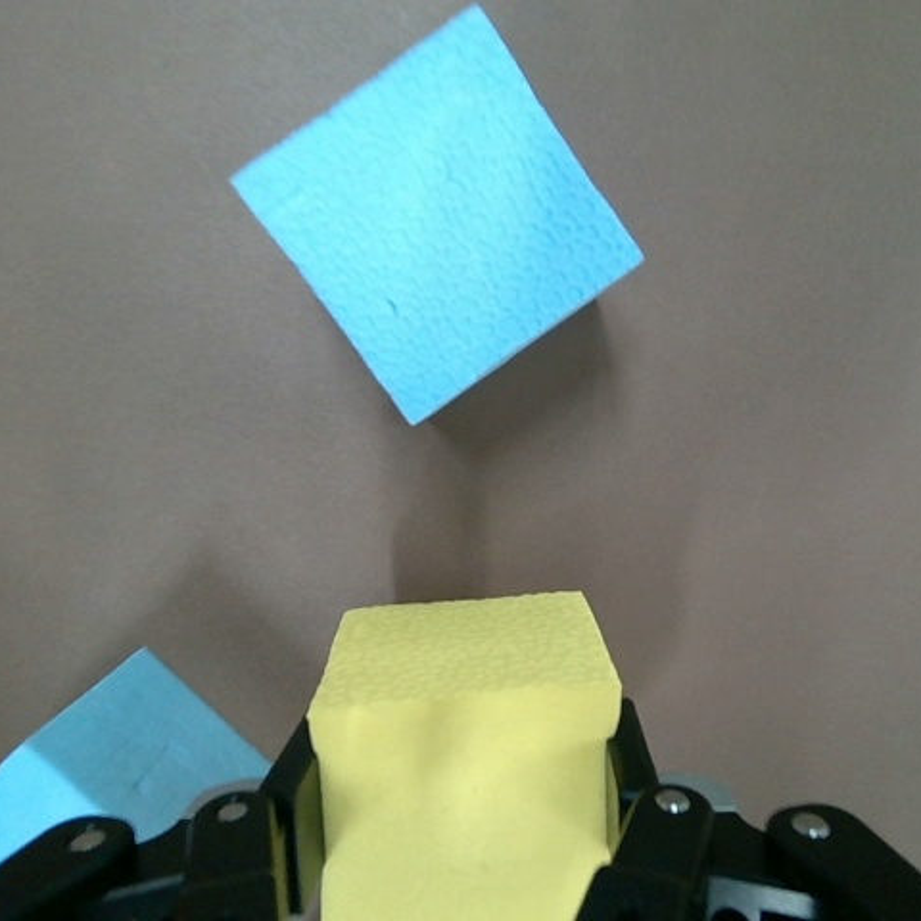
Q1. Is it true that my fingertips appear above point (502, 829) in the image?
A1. yes

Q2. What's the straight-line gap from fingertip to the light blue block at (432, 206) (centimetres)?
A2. 11.2 cm

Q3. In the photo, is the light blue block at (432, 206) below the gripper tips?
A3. no

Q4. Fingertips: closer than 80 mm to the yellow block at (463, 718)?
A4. yes

